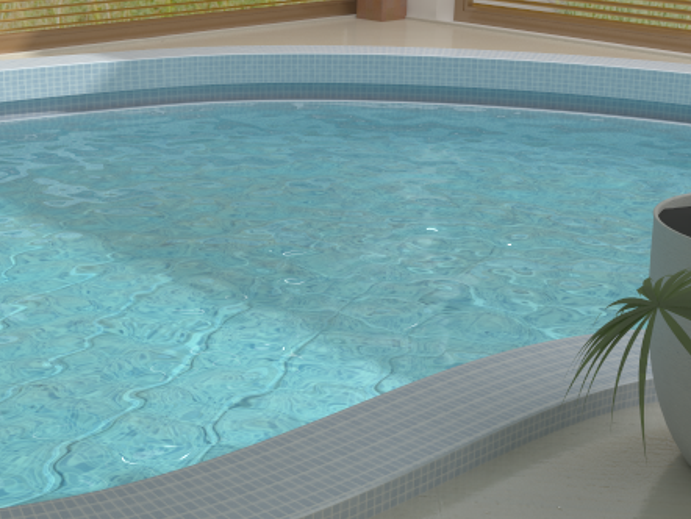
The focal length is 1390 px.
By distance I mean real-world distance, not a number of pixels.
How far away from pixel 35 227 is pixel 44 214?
0.22 metres

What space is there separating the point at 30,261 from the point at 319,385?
1.78 m

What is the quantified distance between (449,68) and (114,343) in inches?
196

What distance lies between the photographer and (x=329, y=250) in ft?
20.5

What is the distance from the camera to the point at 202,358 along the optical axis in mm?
4930

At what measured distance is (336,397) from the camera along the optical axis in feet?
15.3

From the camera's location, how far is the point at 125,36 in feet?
34.0

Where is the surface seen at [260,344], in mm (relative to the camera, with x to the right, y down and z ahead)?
(-313, 312, 5090)

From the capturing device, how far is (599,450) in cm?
375

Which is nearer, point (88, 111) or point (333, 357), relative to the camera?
point (333, 357)

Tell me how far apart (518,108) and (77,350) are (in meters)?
5.19

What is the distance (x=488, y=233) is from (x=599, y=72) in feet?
9.99

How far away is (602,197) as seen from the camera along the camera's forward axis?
730 centimetres

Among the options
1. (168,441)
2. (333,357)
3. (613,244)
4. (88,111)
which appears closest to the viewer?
(168,441)

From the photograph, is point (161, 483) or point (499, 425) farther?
point (499, 425)

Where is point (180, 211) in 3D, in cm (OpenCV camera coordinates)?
(-81, -23, 677)

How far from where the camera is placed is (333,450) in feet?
11.4

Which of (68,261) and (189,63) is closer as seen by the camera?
(68,261)

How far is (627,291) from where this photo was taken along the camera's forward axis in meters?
5.85

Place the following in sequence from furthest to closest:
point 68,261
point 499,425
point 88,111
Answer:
point 88,111 > point 68,261 > point 499,425

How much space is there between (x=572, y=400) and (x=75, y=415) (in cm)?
158

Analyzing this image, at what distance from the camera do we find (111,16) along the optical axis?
54.4 ft

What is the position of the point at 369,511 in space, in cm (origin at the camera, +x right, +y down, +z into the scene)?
(5, 59, 331)
